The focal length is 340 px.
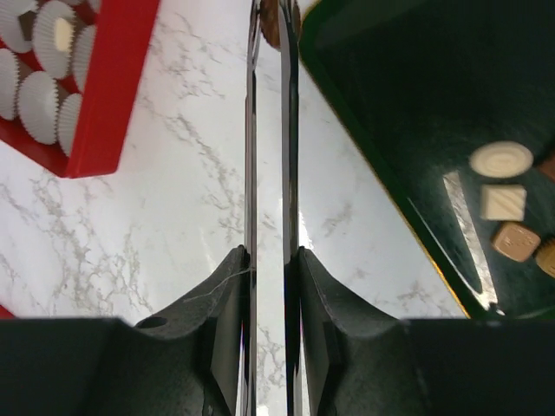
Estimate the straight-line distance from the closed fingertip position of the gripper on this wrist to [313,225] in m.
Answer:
0.18

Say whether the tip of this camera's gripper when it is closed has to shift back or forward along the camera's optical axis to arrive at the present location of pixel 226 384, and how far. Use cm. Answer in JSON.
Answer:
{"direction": "back", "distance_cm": 6.7}

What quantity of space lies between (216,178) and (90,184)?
0.18 metres

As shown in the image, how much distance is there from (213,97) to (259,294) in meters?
0.21

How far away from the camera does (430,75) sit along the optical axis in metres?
0.26

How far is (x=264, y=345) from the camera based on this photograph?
372 mm

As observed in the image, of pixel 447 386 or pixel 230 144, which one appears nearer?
pixel 447 386

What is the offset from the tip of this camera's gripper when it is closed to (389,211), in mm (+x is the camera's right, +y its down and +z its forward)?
(101, -19, 147)

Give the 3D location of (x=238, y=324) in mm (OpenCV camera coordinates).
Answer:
(-12, 37, 108)

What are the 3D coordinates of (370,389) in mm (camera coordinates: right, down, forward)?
(13, 26, 47)

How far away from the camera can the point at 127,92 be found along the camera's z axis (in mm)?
358

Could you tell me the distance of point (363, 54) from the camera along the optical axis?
0.28m

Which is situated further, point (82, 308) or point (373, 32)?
point (82, 308)

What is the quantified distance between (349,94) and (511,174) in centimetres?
13.7

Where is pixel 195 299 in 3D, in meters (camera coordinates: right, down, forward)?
(-0.021, 0.024, 0.089)

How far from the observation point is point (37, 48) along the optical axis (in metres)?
0.37

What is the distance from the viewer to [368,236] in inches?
12.08

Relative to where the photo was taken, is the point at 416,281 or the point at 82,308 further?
the point at 82,308

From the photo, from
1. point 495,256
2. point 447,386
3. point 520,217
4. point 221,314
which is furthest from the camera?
point 495,256

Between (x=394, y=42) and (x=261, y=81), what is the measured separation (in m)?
0.12

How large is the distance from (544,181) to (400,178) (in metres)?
0.10

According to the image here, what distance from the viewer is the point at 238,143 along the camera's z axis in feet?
1.11

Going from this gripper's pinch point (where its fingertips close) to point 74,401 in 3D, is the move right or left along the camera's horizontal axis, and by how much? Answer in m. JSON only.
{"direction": "left", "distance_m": 0.016}

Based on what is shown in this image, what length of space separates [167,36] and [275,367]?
14.51 inches

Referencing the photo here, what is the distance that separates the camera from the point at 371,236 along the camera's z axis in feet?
1.00

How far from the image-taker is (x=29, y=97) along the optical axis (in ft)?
1.30

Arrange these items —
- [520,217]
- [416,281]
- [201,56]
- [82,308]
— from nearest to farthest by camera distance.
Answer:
[520,217]
[416,281]
[201,56]
[82,308]
